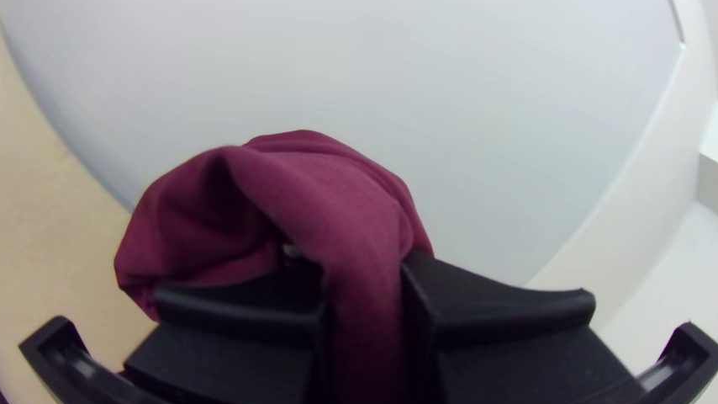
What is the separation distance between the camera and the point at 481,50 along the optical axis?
342 mm

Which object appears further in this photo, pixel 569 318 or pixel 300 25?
pixel 300 25

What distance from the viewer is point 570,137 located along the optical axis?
43.1cm

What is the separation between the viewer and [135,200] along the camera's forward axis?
363 millimetres

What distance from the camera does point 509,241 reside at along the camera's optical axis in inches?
20.46

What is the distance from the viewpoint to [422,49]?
33.4 centimetres

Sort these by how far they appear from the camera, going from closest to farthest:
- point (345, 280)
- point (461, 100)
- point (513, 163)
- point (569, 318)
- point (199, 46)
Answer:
1. point (569, 318)
2. point (345, 280)
3. point (199, 46)
4. point (461, 100)
5. point (513, 163)

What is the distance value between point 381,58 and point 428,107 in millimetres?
94

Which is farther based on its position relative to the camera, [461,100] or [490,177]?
[490,177]

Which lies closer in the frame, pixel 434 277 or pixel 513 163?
pixel 434 277

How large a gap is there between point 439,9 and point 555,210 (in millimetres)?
461

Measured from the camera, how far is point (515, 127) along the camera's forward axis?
0.406 m

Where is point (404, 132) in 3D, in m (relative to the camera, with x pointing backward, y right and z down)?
(-0.387, 0.063, -0.095)

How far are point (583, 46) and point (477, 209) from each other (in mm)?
374

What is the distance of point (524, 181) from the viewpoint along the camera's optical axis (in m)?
0.458

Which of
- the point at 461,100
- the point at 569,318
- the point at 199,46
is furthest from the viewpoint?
the point at 461,100

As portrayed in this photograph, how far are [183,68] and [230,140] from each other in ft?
0.398

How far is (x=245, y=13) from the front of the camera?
28.2 cm

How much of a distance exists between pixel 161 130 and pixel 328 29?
267 mm

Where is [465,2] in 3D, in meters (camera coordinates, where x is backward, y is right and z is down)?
(-0.305, 0.143, -0.271)

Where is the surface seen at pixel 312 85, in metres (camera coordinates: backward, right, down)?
(-0.340, -0.060, -0.145)

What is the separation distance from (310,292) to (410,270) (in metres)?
0.026

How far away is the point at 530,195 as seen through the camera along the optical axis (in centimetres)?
47.5
